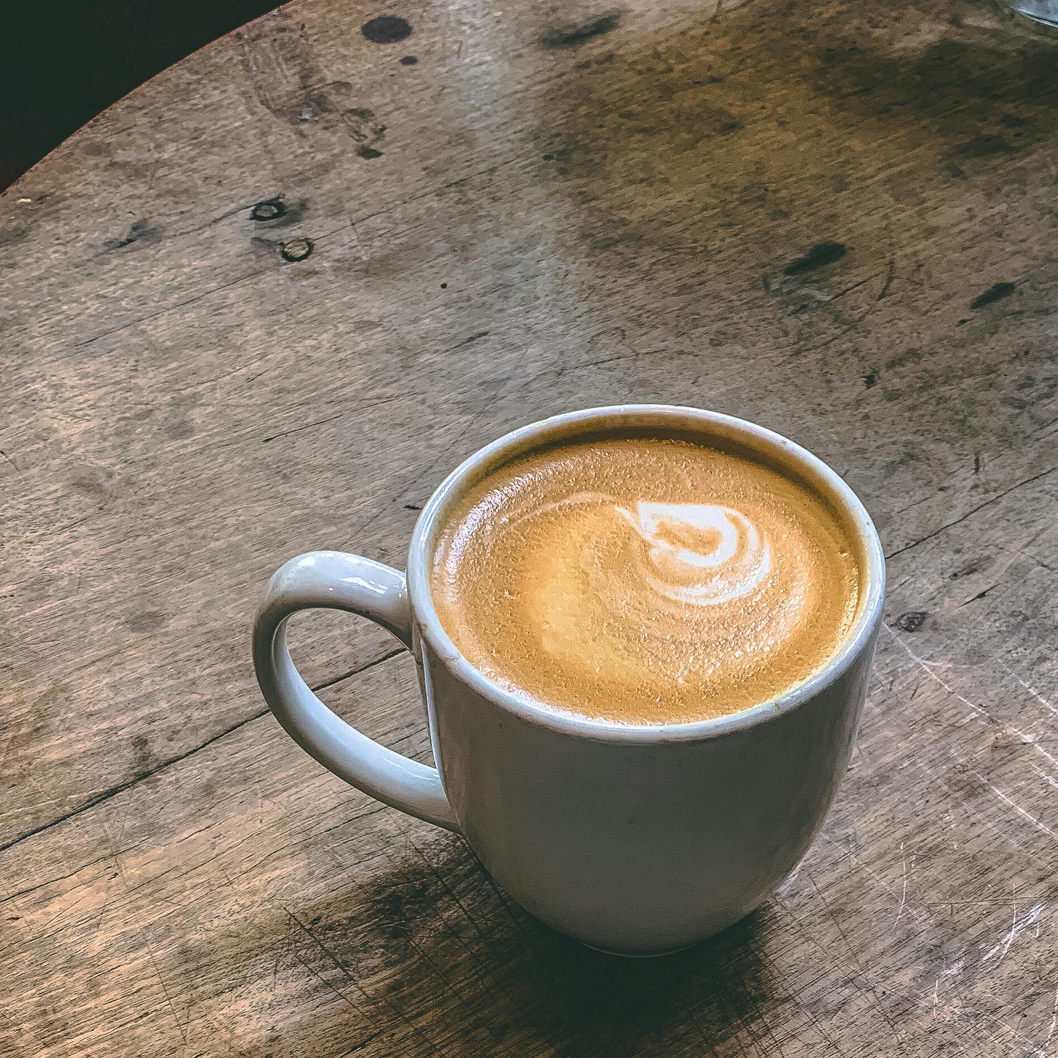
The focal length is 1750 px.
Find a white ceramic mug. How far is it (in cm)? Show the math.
Pixel: (572, 772)
Edges: (254, 632), (826, 808)
Apparent span = sqrt((826 - 254)^2 + (808 - 632)^2) = 598 px
Real span: about 10.9 cm
Distance = focal length * real span / apparent span = 1750 * 10.9 / 598 = 31.9 cm
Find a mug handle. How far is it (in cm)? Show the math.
Pixel: (304, 702)
Edges: (298, 559), (393, 808)
Apparent span = sqrt((393 - 298)^2 + (808 - 559)^2) = 267 px
Real span: about 5.3 cm
Distance = focal length * real span / apparent span = 1750 * 5.3 / 267 = 34.7 cm
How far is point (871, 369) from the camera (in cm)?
49.5
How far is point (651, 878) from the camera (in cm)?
32.3
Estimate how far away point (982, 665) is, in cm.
41.6
